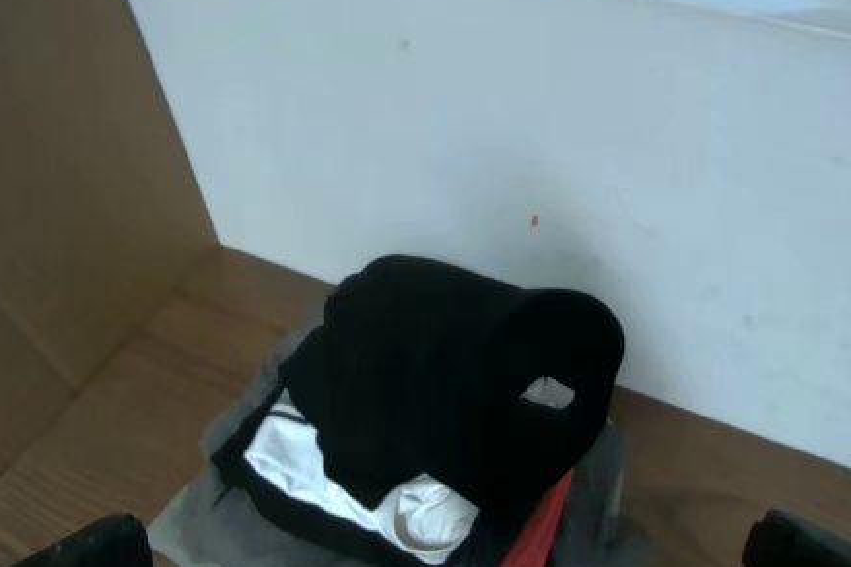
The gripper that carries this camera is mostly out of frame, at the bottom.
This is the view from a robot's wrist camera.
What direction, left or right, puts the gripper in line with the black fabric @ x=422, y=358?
left
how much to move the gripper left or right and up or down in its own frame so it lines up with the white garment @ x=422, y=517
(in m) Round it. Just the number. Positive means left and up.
[+0.02, -0.24]
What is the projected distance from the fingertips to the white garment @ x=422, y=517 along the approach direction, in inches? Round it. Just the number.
10
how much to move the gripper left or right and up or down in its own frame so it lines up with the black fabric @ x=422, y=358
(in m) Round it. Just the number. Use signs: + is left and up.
[+0.02, -0.15]
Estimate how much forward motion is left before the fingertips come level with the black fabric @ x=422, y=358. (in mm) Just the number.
320
